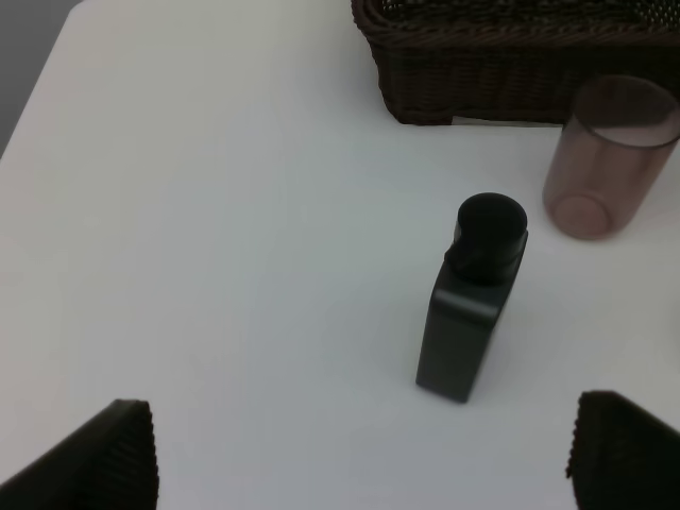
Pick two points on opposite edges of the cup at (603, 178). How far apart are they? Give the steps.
Real span ~ 10.8 cm
Endpoints: (580, 238), (642, 79)
Span in the image = sqrt((642 - 580)**2 + (238 - 79)**2) = 171 px
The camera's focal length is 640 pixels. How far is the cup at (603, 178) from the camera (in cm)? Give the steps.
Distance = focal length * real span / span in the image = 640 * 10.8 / 171 = 40.4 cm
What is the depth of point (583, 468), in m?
0.12
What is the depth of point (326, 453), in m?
0.36
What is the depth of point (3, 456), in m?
0.36
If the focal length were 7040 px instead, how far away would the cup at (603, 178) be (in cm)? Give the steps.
Distance = focal length * real span / span in the image = 7040 * 10.8 / 171 = 444.6 cm
